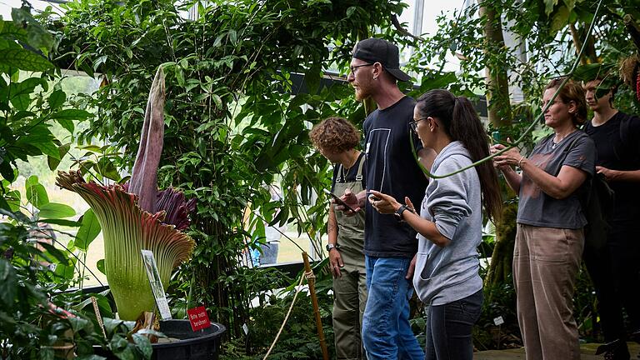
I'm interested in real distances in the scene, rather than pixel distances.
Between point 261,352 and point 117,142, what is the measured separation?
1286 millimetres

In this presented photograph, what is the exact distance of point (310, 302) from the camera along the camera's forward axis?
12.7 feet

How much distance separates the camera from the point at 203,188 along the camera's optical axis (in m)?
2.99

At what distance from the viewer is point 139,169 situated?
7.50 feet

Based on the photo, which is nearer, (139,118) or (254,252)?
(139,118)

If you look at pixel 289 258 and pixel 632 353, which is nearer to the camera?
pixel 632 353

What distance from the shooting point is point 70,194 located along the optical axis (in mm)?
6000

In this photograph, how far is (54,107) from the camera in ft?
6.41

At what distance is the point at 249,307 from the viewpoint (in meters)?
3.51

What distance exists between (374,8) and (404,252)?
1471mm

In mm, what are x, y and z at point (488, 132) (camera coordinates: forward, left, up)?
(4457, -1094, 311)

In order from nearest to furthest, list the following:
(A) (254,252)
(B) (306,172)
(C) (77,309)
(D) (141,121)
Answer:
(C) (77,309)
(D) (141,121)
(B) (306,172)
(A) (254,252)

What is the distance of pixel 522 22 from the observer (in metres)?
4.01

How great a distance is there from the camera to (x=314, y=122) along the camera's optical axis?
370 cm

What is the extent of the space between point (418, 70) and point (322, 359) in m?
2.00

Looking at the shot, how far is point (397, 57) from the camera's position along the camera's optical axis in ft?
9.02

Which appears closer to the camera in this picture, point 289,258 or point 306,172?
point 306,172

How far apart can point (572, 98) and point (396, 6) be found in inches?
44.5

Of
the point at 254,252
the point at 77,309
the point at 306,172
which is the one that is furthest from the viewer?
the point at 254,252

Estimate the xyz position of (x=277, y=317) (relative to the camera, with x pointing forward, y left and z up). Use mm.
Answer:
(3588, 224, -720)

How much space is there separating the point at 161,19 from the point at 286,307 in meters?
1.62

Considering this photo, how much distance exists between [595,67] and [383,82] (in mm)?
858

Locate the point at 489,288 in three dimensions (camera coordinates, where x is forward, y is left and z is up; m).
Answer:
(4.25, -1.05, -0.67)
